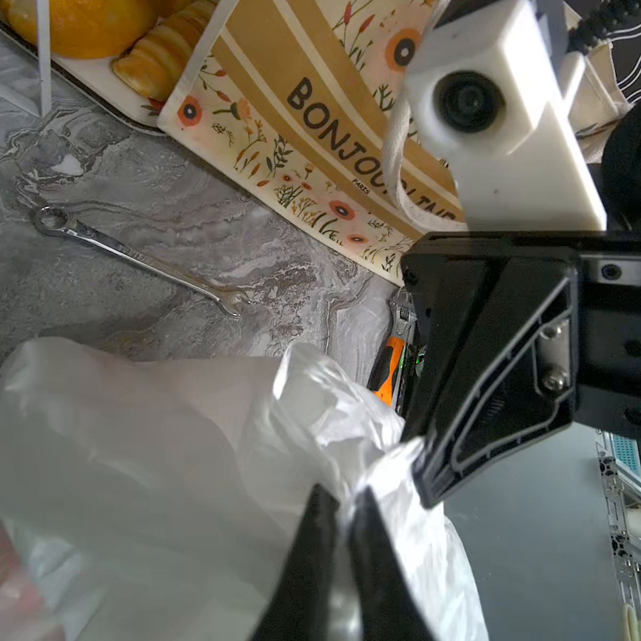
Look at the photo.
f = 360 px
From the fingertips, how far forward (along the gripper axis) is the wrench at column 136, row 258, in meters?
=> 0.237 m
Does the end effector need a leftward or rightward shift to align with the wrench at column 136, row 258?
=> left
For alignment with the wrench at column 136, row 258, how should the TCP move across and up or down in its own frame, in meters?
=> 0.179 m left; 0.022 m down
